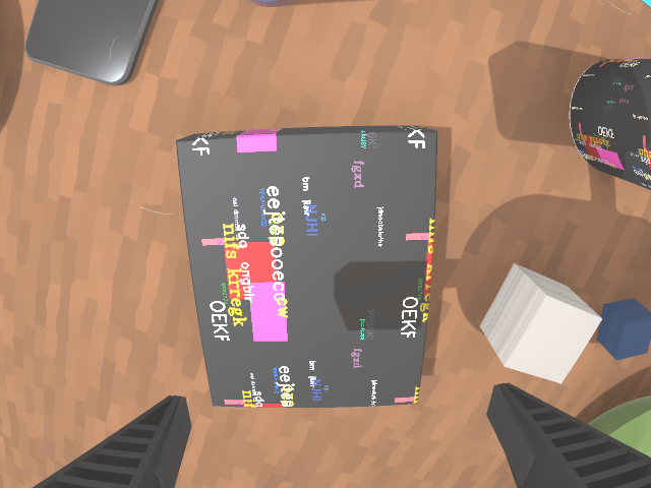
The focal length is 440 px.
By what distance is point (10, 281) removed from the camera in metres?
0.24

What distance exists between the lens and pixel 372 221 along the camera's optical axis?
0.20m

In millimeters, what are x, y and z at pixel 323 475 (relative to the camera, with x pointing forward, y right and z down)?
(299, 1, 171)

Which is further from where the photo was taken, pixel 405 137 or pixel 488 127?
pixel 488 127

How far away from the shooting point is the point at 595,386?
0.28 meters

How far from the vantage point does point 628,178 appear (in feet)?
0.61

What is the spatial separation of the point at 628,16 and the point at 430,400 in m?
0.27

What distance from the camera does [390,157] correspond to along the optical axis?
19.2cm

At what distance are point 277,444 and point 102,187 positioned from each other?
205 millimetres

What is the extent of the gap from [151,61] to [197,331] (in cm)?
15.8

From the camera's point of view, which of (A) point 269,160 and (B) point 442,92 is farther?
(B) point 442,92

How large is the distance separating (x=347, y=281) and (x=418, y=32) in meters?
0.13

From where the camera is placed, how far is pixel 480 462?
11.76 inches

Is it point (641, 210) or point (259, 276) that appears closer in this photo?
point (259, 276)

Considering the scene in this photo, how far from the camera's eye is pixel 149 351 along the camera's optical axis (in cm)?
26.1

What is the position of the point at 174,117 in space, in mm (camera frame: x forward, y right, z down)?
(215, -78, -66)

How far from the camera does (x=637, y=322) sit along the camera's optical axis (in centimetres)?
23.0
